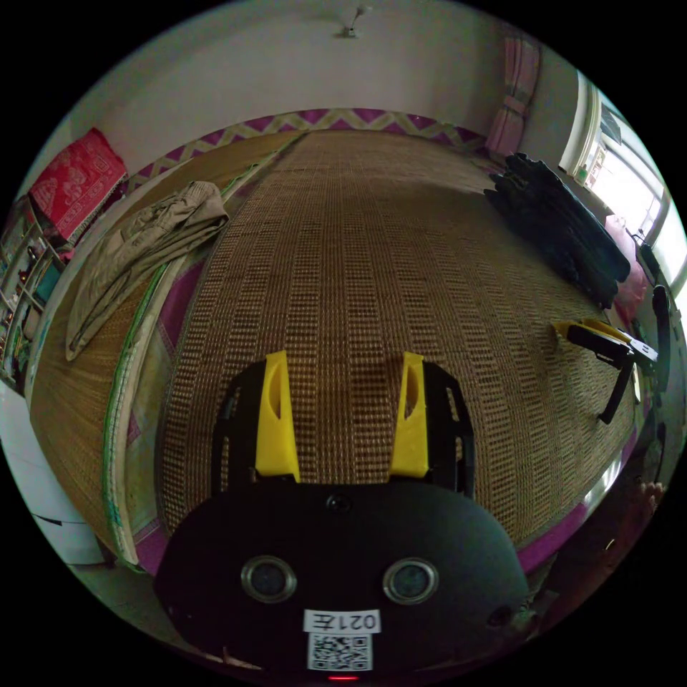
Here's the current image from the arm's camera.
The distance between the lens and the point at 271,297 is 14 cm.
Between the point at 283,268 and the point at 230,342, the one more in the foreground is the point at 230,342.
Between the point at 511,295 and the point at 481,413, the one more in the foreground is the point at 481,413.
